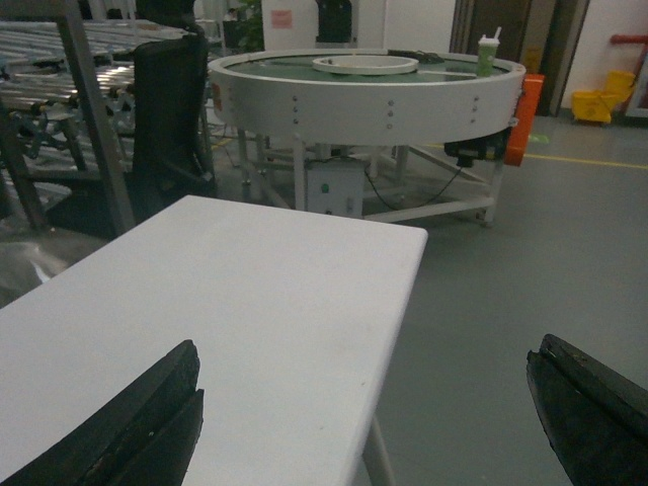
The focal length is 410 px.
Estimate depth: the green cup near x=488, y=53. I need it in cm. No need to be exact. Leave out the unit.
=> 189
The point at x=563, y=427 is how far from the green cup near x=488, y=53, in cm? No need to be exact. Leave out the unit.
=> 215
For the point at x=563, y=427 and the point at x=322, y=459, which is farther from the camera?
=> point at x=322, y=459
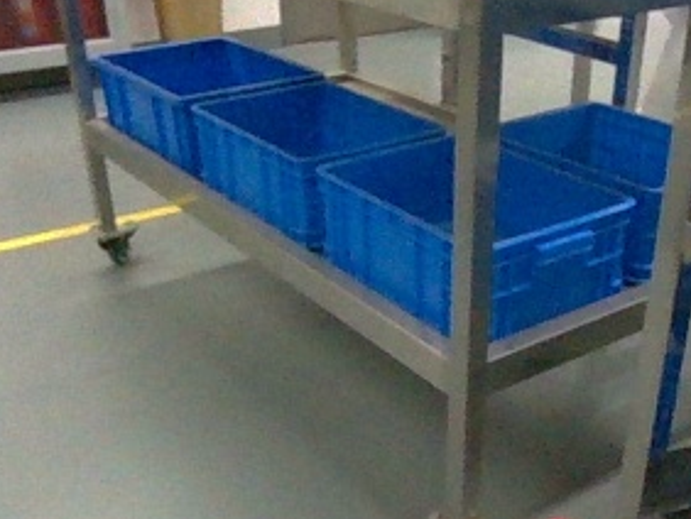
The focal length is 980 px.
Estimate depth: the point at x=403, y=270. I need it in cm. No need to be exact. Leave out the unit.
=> 149
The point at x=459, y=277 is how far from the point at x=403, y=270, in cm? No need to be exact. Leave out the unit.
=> 21
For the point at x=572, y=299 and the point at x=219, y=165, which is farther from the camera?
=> point at x=219, y=165
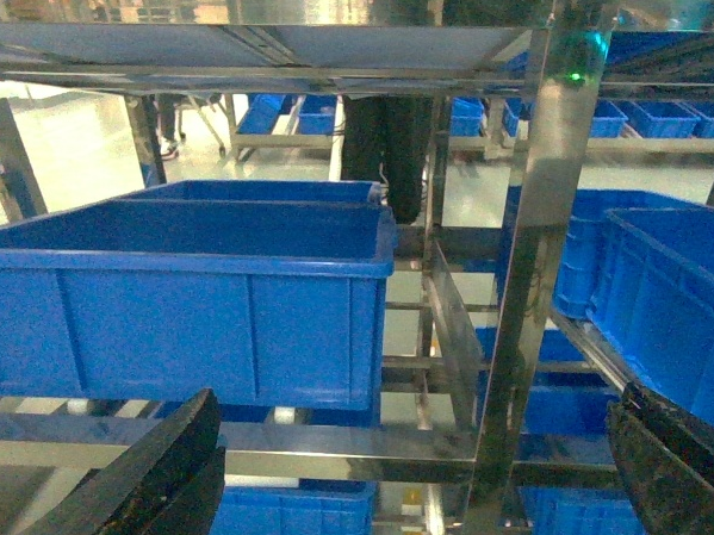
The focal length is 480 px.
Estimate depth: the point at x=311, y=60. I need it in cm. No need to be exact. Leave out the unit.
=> 51
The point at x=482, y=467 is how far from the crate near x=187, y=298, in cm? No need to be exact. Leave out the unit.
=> 33
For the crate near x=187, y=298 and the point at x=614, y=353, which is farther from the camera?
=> point at x=614, y=353
